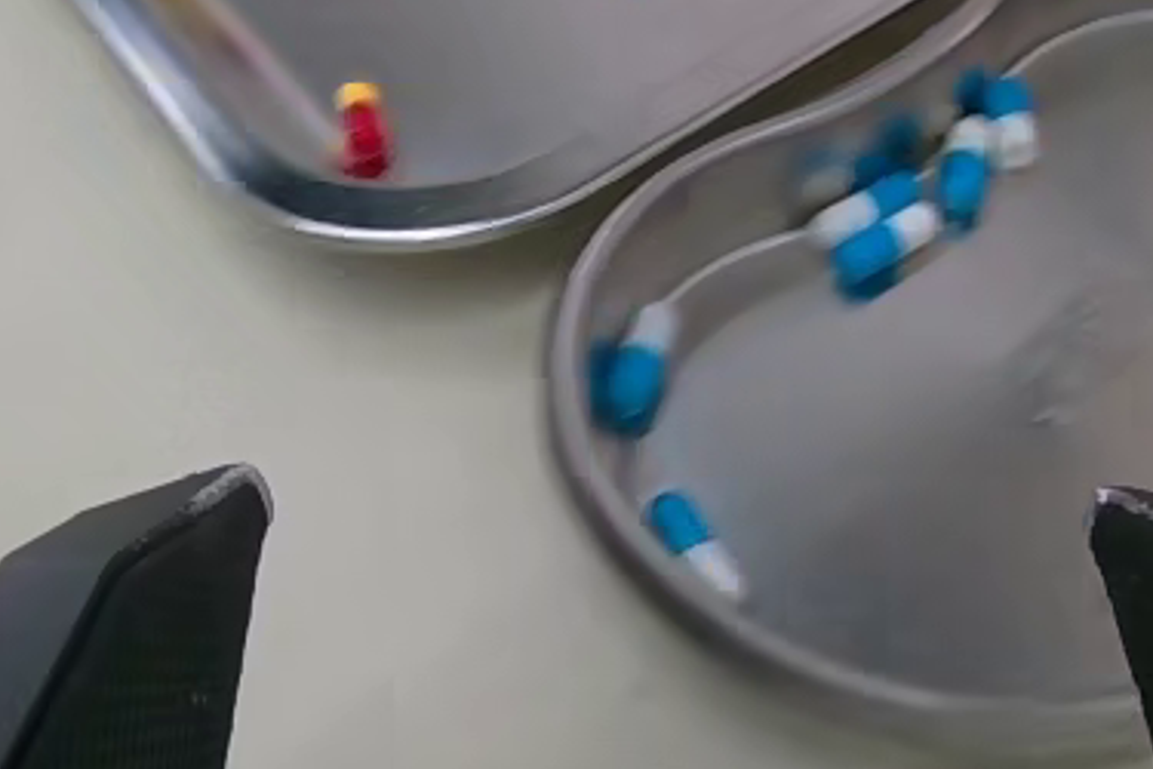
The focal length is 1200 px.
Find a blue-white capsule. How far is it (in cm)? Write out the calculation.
Pixel: (674, 518)
Opposite edges: (654, 499), (743, 588)
Size in the image = √((743 − 654)² + (588 − 499)²) = 126 px
Real size ≈ 1.8 cm
Distance from the camera = focal length × real size ÷ size in the image = 1200 × 1.8 ÷ 126 = 17.1 cm
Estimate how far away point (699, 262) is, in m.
0.196
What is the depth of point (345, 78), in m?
0.245
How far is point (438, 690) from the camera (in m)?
0.174
